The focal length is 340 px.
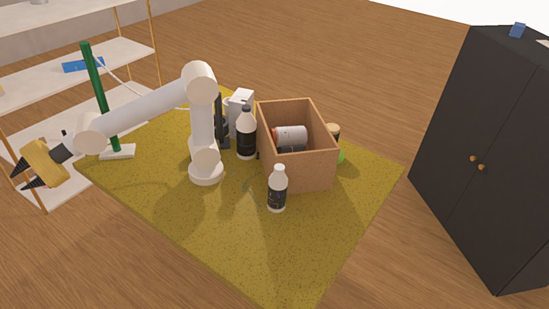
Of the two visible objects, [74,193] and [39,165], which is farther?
[74,193]

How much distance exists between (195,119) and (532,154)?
127.6 cm

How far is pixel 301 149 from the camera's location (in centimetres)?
118.6

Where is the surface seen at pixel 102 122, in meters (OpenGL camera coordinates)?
(-0.478, 0.088, -0.953)

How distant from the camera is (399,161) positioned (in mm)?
2297

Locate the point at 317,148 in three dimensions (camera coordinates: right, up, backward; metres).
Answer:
(0.150, 0.023, -1.207)

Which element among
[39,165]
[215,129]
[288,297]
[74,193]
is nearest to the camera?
[288,297]

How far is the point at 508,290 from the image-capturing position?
1.567 metres

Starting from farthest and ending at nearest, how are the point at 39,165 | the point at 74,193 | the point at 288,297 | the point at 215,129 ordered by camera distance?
the point at 74,193 → the point at 215,129 → the point at 39,165 → the point at 288,297

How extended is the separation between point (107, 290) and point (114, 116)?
948mm

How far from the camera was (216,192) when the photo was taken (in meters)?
1.093

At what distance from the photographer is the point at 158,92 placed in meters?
0.926

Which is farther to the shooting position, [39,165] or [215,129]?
[215,129]

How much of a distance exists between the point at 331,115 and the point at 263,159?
1.603 meters

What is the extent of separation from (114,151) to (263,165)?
52.0 centimetres

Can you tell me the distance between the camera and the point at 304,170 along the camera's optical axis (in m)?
1.050

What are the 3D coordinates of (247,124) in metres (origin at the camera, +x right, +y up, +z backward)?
(-0.088, 0.098, -1.130)

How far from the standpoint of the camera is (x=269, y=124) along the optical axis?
1.272 metres

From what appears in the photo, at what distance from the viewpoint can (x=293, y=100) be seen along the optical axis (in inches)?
48.42

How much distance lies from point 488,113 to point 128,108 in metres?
1.463

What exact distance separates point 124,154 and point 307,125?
661mm

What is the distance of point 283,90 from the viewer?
2.942 metres

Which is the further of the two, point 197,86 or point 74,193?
point 74,193
